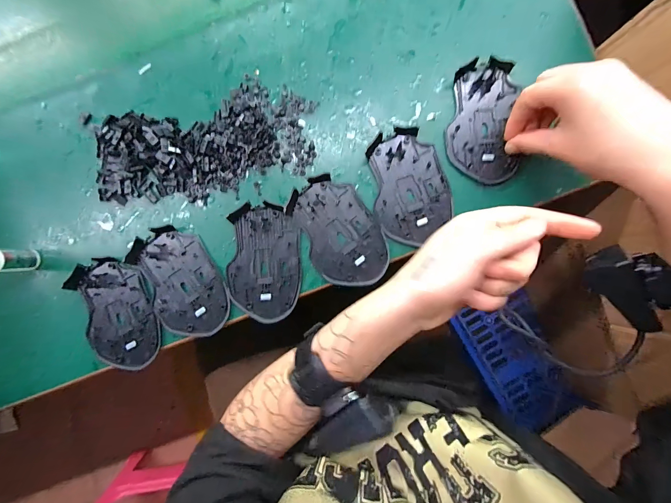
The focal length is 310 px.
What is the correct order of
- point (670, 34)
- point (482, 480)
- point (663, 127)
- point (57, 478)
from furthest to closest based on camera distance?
point (57, 478) > point (670, 34) > point (482, 480) > point (663, 127)

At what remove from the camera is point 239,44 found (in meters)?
0.32

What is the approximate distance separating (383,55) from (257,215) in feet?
0.68

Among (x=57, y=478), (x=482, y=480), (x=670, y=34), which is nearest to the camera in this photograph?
(x=482, y=480)

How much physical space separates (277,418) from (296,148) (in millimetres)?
253

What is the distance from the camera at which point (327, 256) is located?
1.020ft

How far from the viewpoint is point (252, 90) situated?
0.31 m

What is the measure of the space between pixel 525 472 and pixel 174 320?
1.040ft

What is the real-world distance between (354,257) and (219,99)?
0.21m

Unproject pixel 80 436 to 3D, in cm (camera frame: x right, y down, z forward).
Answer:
(-87.8, 63.4, 104.8)

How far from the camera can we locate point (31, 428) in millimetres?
1015

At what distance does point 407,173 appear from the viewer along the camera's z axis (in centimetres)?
31.2

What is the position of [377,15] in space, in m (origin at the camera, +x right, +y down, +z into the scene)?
(0.041, -0.239, 0.316)

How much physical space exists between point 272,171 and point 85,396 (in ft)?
4.01

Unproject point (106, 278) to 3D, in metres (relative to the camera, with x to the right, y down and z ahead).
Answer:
(-0.235, 0.028, 0.313)

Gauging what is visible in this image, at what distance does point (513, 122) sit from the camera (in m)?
0.29

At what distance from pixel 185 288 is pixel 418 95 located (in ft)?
1.01

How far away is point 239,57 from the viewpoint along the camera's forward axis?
0.32 metres

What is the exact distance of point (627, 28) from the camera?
0.955 ft

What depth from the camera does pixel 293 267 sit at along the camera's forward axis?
0.31m

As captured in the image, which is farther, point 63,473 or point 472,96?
point 63,473

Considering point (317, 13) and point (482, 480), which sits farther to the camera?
point (317, 13)

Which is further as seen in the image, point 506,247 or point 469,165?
point 469,165
